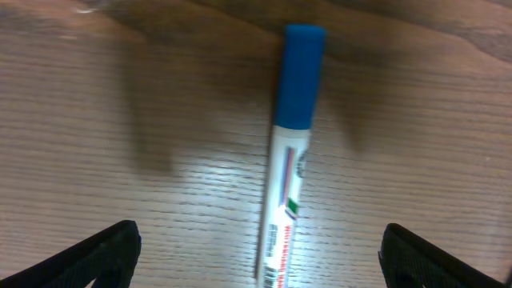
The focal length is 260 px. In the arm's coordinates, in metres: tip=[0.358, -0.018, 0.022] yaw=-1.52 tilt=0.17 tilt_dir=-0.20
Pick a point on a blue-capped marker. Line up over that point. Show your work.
Blue-capped marker: at (305, 39)
Where the gripper would land: (253, 193)
Gap right in the image: about 0.019 m
Gap up in the image: about 0.069 m
Image right, in the arm's axes = (cos(yaw), sin(yaw)) = (cos(-1.52), sin(-1.52)) = (0.051, -0.999)
Image up, in the arm's axes = (-sin(yaw), cos(yaw)) = (0.999, 0.051)
Move = gap right * image right + gap up * image up = 0.019 * (0.051, -0.999) + 0.069 * (0.999, 0.051) = (0.070, -0.015) m
Target = tip + move = (0.358, -0.018) + (0.070, -0.015) = (0.428, -0.033) m
Length of the move = sqrt(0.070^2 + (-0.015)^2) = 0.072 m
Lined up to begin with (within 0.02 m)? 0.072 >= 0.02, so no
